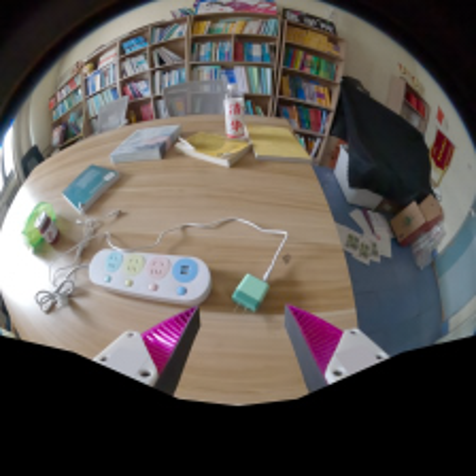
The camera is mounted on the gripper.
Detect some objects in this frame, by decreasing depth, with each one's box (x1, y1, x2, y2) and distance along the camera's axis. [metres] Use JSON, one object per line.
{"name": "cardboard box", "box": [334, 144, 382, 210], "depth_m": 1.422}
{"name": "yellow book", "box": [280, 76, 291, 98], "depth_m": 1.283}
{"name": "gray chair", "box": [96, 96, 130, 134], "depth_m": 1.258}
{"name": "gray chair", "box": [164, 81, 227, 117], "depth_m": 1.042}
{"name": "yellow book", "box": [246, 123, 310, 164], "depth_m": 0.558}
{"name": "yellow book", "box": [174, 132, 251, 168], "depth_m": 0.516}
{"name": "plastic water bottle", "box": [223, 83, 244, 138], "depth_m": 0.454}
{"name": "teal book", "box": [62, 166, 119, 212], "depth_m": 0.423}
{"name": "green charger", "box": [232, 274, 270, 312], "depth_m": 0.254}

